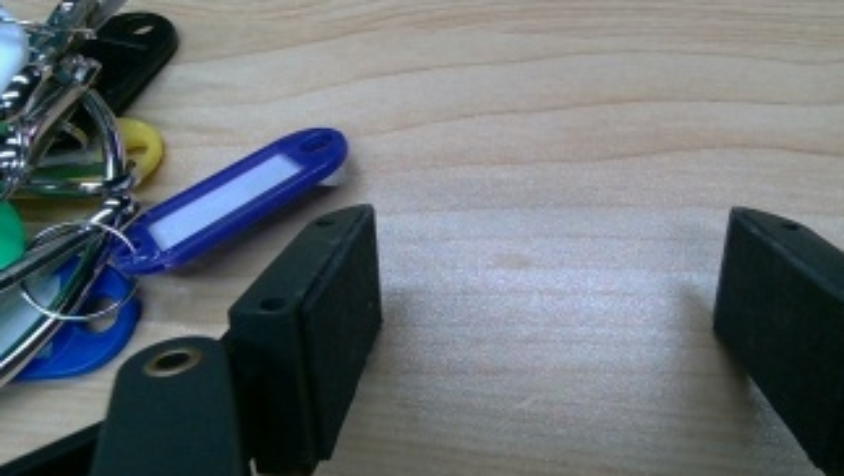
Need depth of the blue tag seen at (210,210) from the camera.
4.2 in from the camera.
